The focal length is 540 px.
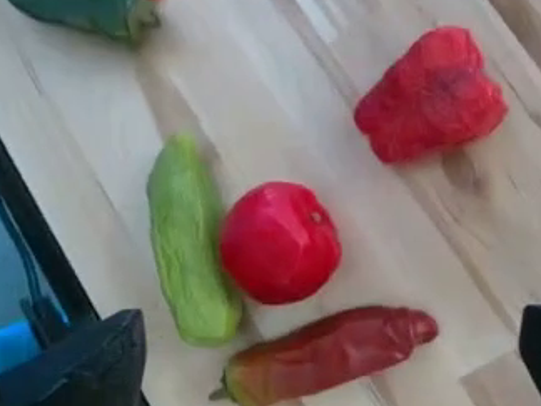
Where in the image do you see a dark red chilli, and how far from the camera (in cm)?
(326, 355), 29.3 cm

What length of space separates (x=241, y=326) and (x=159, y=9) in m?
0.216

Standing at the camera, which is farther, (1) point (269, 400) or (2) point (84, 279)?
(2) point (84, 279)

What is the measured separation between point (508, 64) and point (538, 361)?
9.81 inches

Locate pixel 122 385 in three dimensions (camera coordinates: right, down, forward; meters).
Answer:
(-0.026, 0.032, 0.093)

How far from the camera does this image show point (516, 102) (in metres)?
0.303

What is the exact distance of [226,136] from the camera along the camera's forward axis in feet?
1.154

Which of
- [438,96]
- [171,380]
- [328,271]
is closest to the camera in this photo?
[438,96]

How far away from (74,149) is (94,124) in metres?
0.023

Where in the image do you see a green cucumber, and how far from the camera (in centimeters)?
(184, 239), 31.4 centimeters

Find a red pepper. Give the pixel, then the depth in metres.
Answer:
[429,94], 0.264 metres

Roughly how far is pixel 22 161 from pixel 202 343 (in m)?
0.197

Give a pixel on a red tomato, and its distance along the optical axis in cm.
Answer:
[279, 244], 27.5 cm

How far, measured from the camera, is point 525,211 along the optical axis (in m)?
0.299

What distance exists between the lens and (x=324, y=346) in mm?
295

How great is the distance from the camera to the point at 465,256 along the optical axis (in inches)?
12.06

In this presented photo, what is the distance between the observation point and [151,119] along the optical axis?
14.48 inches

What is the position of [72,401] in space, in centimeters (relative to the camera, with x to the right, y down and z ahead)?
(-2.8, 2.9, 7.6)

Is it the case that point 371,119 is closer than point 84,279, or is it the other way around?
point 371,119

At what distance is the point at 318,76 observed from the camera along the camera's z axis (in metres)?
0.336

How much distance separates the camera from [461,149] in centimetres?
31.0
